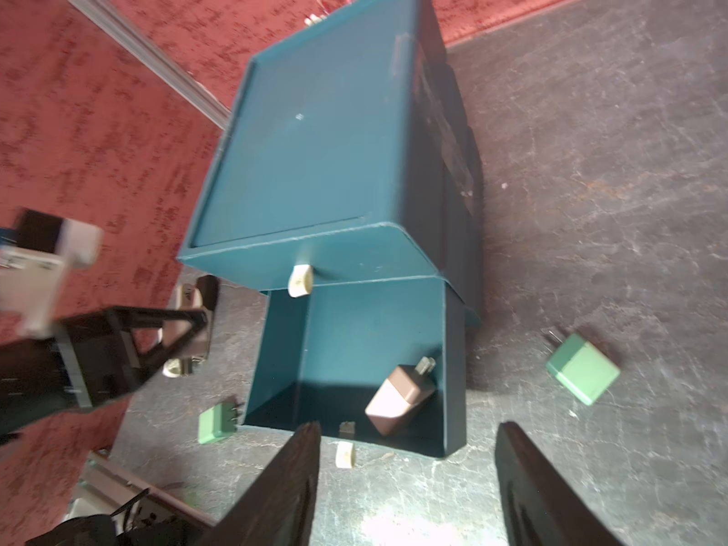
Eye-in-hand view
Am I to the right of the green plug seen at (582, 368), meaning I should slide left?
No.
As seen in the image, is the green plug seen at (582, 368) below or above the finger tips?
Above.
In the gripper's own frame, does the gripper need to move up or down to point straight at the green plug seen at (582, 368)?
down
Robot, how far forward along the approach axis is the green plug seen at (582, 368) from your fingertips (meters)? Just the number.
0.139
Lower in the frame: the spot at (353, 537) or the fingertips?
The spot at (353, 537).
